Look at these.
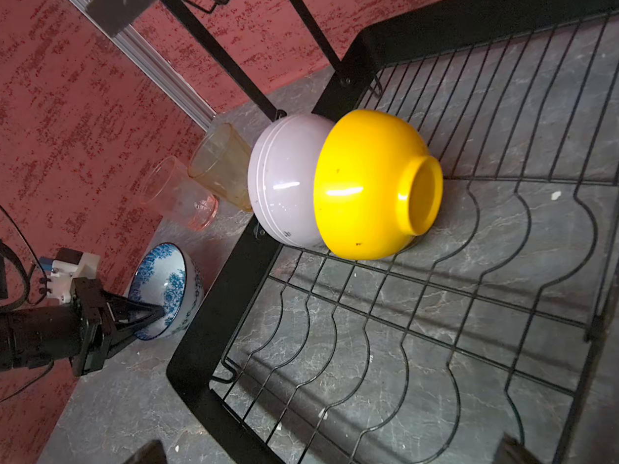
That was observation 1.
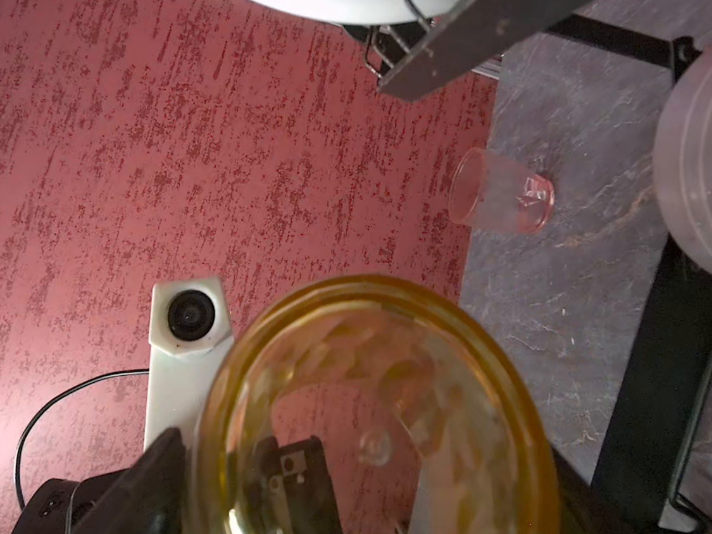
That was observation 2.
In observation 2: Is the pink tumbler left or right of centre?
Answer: right
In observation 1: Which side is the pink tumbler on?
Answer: left
